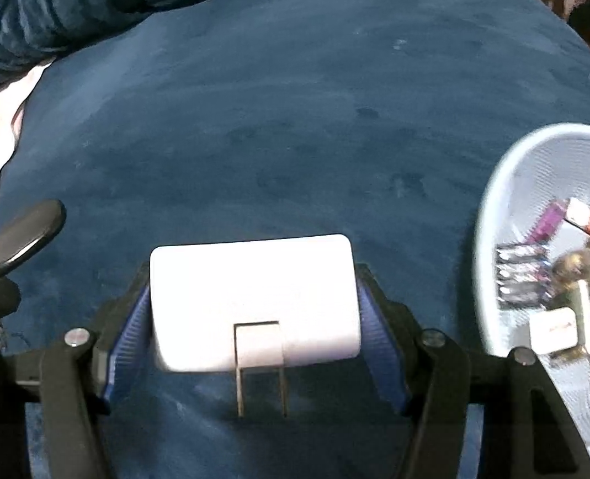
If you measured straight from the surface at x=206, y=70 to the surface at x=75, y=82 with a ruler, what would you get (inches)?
12 inches.

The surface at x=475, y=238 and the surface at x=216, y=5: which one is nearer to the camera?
The surface at x=475, y=238.

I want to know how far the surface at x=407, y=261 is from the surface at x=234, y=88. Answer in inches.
12 inches.

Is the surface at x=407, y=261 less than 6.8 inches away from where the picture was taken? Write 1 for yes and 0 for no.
0

